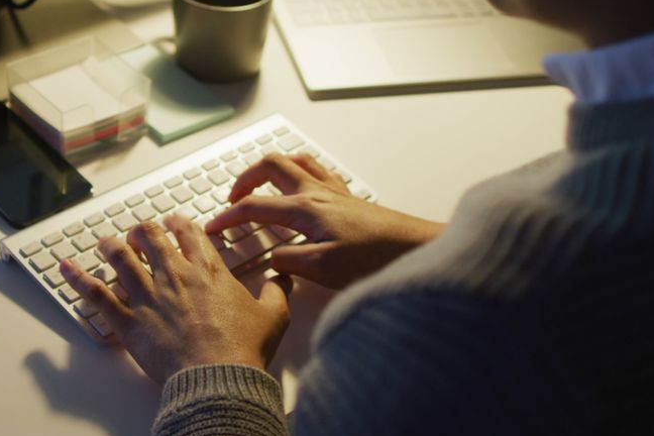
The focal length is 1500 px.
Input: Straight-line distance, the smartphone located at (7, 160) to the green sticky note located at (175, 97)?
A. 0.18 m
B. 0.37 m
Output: A. 0.18 m
